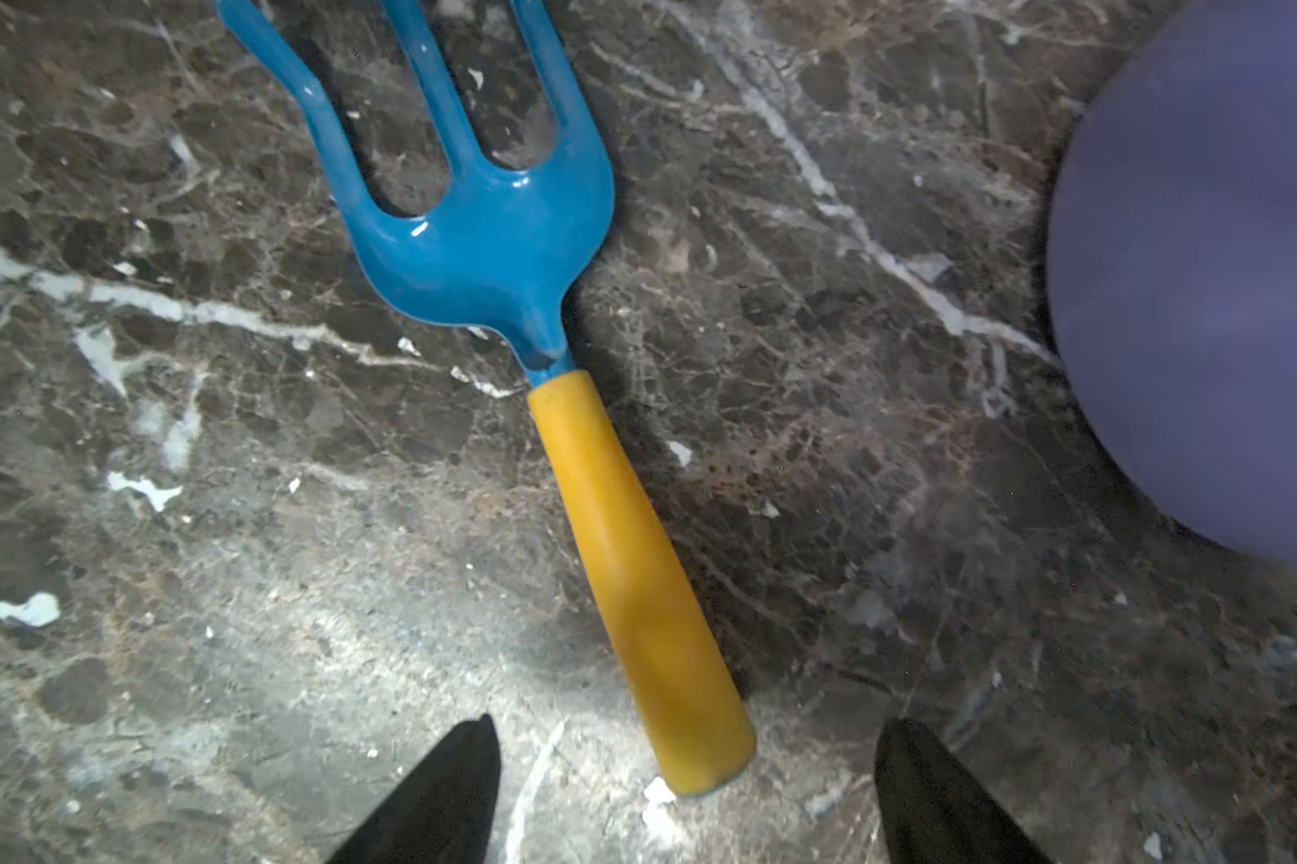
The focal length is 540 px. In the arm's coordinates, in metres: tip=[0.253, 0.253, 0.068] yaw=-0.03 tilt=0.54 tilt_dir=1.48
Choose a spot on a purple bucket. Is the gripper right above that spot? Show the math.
Purple bucket: at (1258, 269)
Spot straight below the gripper: (678, 669)
Error right in the picture ≈ 0.106 m
Error up in the picture ≈ 0.080 m
Picture right, in the arm's axes = (cos(yaw), sin(yaw)) = (cos(-0.03), sin(-0.03)) = (1.000, -0.030)
Picture up, in the arm's axes = (-sin(yaw), cos(yaw)) = (0.030, 1.000)
Move = error right × picture right + error up × picture up = 0.106 × (1.000, -0.030) + 0.080 × (0.030, 1.000) = (0.108, 0.077) m
Goal = tip + move = (0.253, 0.253) + (0.108, 0.077) = (0.361, 0.330) m
Length of the move = √(0.108² + 0.077²) = 0.133 m
Lined up (within 0.02 m)? 0.133 ≥ 0.02, so no
